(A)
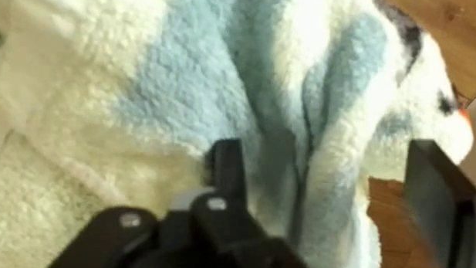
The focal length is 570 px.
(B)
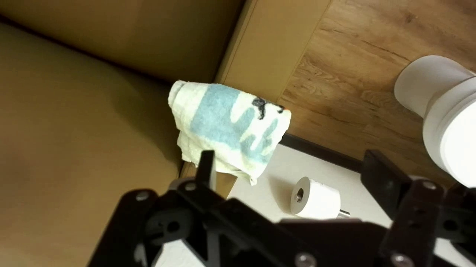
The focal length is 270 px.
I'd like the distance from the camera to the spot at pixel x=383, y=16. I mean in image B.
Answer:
The spot at pixel x=383, y=16 sits about 1005 mm away.
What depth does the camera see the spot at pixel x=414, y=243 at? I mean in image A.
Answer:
1110 mm or so.
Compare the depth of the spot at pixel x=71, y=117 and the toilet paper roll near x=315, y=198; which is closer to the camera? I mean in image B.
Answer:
The spot at pixel x=71, y=117 sits closer.
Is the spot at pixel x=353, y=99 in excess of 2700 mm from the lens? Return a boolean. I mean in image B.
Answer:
False
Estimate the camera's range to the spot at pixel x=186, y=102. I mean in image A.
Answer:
I'd say 151 mm.
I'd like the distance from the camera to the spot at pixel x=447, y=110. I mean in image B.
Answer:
Its depth is about 751 mm.
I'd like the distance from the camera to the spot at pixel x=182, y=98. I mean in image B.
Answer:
It's about 400 mm away.
